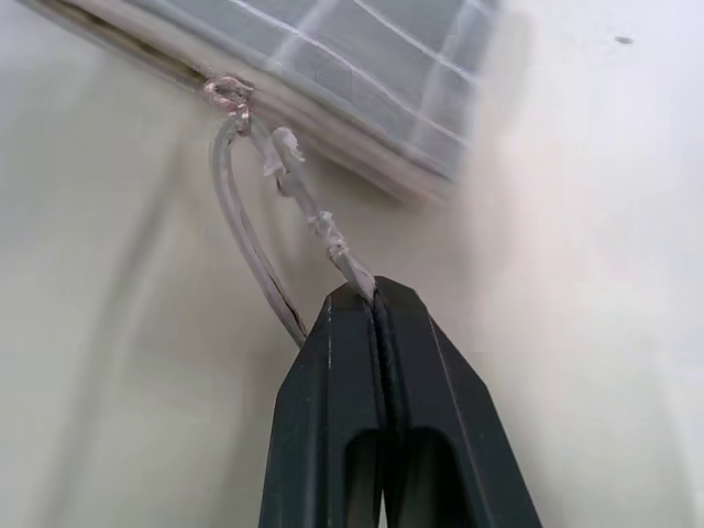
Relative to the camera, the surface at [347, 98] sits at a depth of 3.9 in.
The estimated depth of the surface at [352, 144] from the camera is 4.0 in.
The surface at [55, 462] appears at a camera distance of 3.8 in.
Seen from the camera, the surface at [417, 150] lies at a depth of 4.3 in.
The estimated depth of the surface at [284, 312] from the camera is 3.9 in.
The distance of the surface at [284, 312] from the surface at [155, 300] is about 1.4 in.
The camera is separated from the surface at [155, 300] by 4.4 in.
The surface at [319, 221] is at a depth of 3.7 in.
